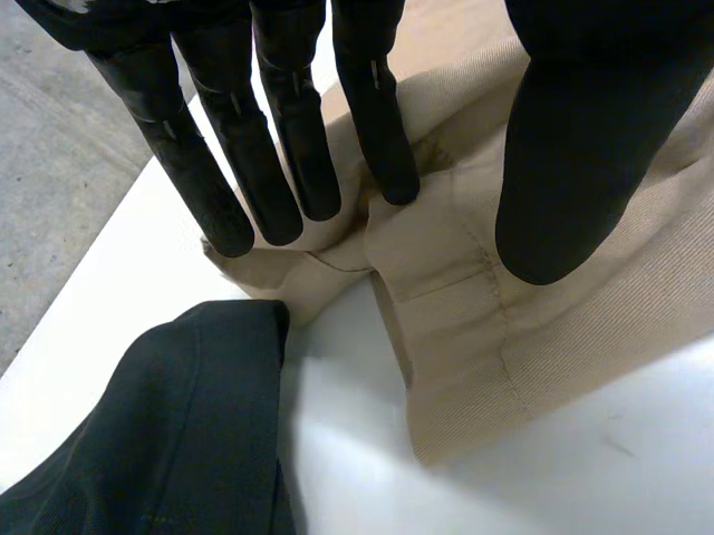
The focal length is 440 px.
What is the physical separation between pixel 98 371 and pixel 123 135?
0.323 metres

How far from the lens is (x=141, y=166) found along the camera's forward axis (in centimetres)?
52.3

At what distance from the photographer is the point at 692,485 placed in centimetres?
9.3

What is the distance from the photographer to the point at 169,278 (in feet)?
1.007

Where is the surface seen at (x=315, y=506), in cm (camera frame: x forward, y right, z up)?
(14.0, -1.4, -7.6)

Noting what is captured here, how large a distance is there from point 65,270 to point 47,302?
0.126 ft

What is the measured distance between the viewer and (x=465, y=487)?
0.117 meters

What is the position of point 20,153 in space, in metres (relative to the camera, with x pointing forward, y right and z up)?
(0.439, -0.342, 0.120)

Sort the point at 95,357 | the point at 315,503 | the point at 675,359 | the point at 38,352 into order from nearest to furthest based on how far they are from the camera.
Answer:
the point at 675,359
the point at 315,503
the point at 95,357
the point at 38,352

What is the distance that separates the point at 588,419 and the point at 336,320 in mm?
98

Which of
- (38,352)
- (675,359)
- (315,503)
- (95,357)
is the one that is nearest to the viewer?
(675,359)

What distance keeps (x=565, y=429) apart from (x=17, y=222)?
52.9 centimetres

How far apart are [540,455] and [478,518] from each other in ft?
0.076

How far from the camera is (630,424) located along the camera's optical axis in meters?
0.104

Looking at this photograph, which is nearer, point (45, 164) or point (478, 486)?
point (478, 486)

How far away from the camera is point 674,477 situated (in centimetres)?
9.5

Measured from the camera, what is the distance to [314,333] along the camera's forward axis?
0.598 ft

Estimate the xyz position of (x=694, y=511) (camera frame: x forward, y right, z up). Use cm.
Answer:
(9.1, 7.1, -5.0)

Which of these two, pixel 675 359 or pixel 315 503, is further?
pixel 315 503

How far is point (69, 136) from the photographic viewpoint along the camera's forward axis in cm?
46.8

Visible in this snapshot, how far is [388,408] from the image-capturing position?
0.473ft

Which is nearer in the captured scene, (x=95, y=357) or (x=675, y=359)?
(x=675, y=359)

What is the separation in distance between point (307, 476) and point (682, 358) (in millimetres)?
115
